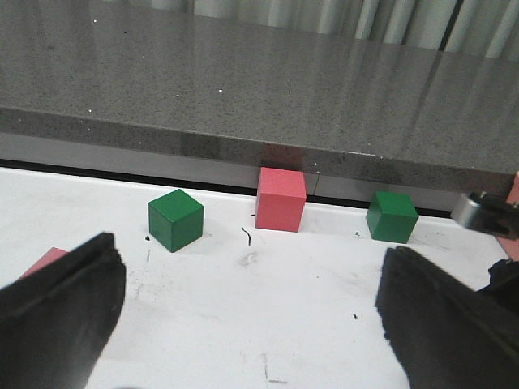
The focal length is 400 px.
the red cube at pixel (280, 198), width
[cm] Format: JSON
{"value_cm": 6.1}
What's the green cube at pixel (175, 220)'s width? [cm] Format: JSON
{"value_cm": 7.7}
